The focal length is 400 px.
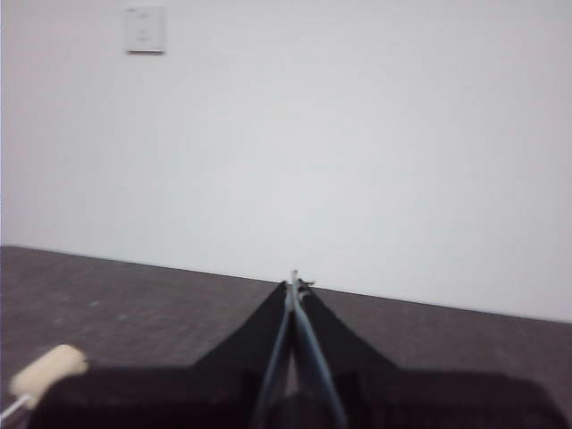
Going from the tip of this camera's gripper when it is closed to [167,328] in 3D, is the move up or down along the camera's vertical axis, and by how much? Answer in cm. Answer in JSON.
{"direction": "down", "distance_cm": 16.7}

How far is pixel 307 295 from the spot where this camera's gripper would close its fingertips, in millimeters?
15

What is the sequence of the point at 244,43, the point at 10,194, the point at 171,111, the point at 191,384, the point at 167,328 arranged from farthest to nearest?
the point at 10,194 → the point at 171,111 → the point at 244,43 → the point at 167,328 → the point at 191,384

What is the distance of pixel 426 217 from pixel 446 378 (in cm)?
76.4

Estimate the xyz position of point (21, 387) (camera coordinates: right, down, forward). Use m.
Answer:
(-0.328, 0.210, 0.484)

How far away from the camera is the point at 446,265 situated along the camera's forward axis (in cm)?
79.7

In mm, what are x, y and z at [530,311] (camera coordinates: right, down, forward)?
(458, 190, 782)

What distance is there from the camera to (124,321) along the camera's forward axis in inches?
27.23

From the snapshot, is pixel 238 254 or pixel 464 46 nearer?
pixel 464 46

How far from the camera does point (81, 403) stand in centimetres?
5.3

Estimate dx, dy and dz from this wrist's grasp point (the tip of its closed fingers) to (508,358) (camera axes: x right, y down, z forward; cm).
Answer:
(34.1, 20.5, 50.8)

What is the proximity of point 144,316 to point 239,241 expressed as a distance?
25.3 centimetres

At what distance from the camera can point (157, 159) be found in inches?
34.28

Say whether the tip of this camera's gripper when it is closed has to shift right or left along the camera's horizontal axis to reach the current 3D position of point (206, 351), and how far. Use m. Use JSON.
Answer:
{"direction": "left", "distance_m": 0.132}

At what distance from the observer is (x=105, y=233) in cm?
94.6

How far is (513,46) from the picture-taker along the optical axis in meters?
0.69

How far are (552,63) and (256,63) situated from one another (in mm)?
520

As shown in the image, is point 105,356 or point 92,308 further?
point 92,308

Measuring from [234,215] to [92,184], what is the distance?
0.34m

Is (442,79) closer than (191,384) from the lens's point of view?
No

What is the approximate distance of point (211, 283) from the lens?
85.9 cm

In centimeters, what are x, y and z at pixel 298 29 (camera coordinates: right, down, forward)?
(0.9, -34.0, 75.0)

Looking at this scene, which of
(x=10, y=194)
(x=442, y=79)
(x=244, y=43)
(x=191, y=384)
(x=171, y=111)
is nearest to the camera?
(x=191, y=384)

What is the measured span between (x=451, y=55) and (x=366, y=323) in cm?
49.8

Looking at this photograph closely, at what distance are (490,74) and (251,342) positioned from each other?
0.76 meters

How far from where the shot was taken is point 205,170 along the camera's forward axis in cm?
85.5

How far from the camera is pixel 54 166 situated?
0.93m
